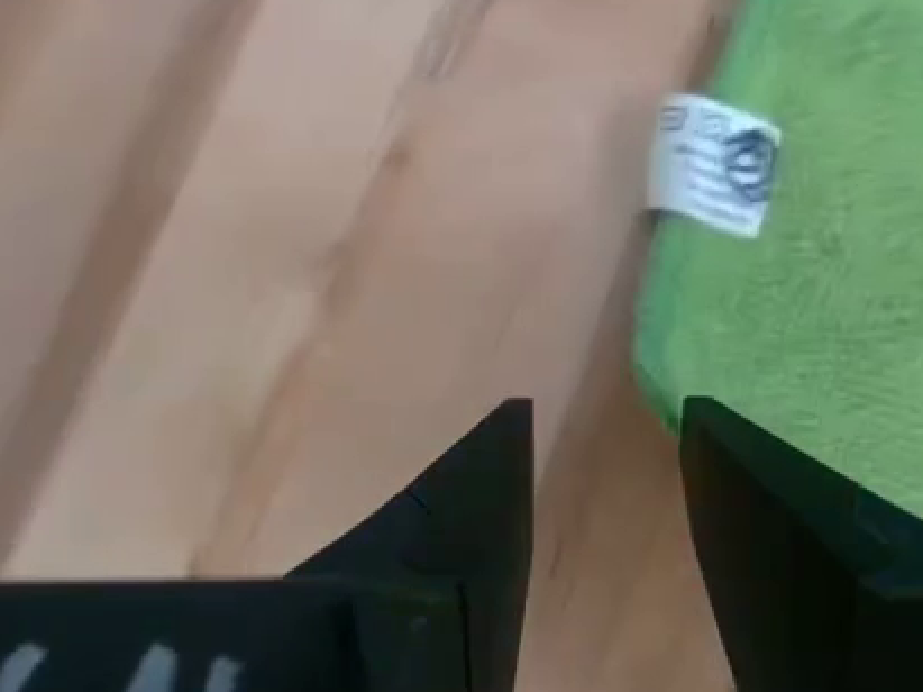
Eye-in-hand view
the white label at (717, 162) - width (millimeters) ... 21
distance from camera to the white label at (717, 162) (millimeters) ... 125
